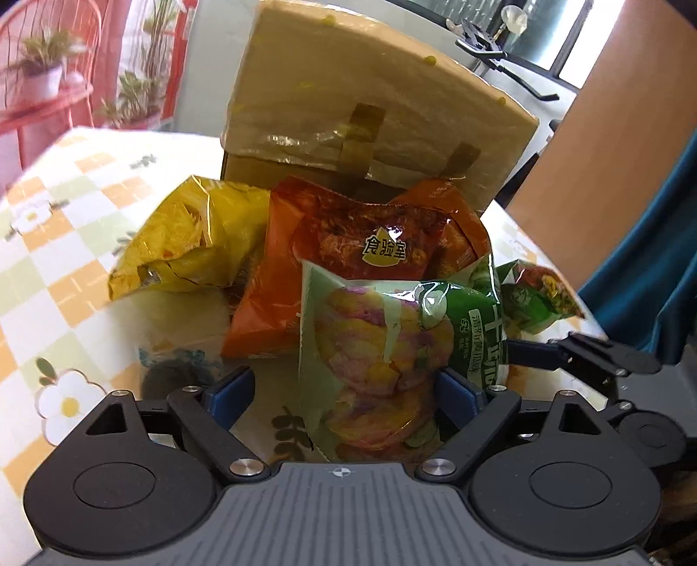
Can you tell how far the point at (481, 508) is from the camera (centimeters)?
I'd say 4.5 cm.
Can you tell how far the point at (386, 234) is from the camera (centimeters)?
I'd say 18.2 cm.
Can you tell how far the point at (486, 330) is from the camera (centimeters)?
I'd say 15.3 cm.
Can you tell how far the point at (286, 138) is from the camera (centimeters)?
I'd say 24.5 cm.
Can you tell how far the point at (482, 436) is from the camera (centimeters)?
I'd say 6.9 cm.
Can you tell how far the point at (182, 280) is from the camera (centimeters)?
I'd say 19.5 cm.
